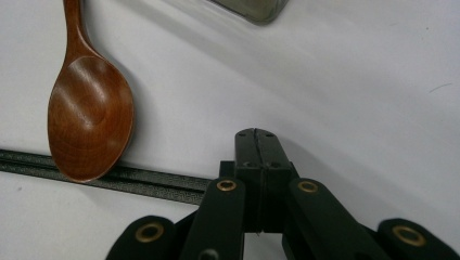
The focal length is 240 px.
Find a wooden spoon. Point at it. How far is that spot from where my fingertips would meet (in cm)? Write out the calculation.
Where the fingertips would meet: at (248, 143), depth: about 11.2 cm
Wooden spoon: at (90, 105), depth: about 11.9 cm
Forward = object depth - fingertip depth = 11.9 - 11.2 = 0.7 cm
Right of the fingertips: about -7.9 cm
Down from the fingertips: about -1.9 cm
Straight-line distance = sqrt(forward^2 + right^2 + down^2) = sqrt(0.7^2 + (-7.9)^2 + (-1.9)^2) = 8.2 cm
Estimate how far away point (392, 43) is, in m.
0.123
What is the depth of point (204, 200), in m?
0.062
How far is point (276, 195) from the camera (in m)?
0.073
